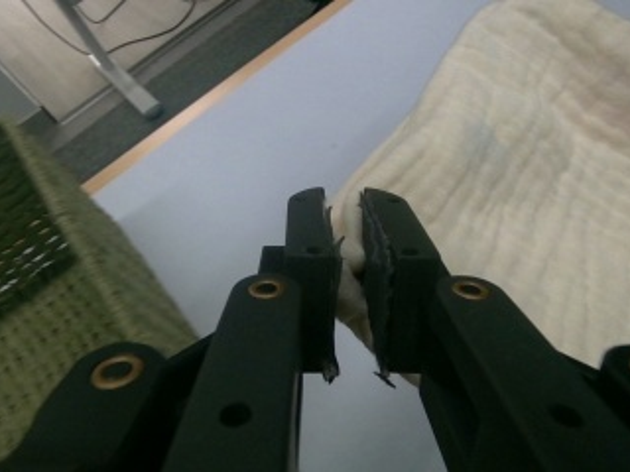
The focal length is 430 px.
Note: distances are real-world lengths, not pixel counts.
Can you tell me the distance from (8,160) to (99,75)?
1.564 meters

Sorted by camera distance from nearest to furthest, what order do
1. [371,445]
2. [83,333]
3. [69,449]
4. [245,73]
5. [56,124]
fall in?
[69,449] < [371,445] < [83,333] < [245,73] < [56,124]

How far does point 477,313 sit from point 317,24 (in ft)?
1.485

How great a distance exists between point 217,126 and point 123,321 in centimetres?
25.9

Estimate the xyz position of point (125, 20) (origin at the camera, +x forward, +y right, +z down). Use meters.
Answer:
(1.768, -0.797, -0.905)

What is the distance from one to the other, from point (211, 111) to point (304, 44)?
114 millimetres

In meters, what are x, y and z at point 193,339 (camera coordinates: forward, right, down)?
(0.254, -0.072, 0.062)

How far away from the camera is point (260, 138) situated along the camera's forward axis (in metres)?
0.365

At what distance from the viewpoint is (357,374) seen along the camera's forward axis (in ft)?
0.822

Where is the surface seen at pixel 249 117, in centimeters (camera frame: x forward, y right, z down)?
(38.1, -5.9, -10.7)

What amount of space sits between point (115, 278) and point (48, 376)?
0.144 metres

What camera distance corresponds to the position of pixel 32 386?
0.279 m

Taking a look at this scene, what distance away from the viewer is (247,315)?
0.069 meters

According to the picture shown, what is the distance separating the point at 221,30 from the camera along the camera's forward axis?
1635 millimetres

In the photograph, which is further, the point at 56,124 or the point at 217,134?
the point at 56,124

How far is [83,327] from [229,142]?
0.607 feet

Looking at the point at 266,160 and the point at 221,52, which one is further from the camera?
the point at 221,52

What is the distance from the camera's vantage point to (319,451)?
23.2 cm

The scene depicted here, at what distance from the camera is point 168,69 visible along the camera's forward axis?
1558 mm

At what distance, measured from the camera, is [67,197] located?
9.13 inches

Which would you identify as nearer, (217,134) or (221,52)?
(217,134)

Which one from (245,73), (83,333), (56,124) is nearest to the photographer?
(83,333)

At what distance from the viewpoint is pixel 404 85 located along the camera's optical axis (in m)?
0.362
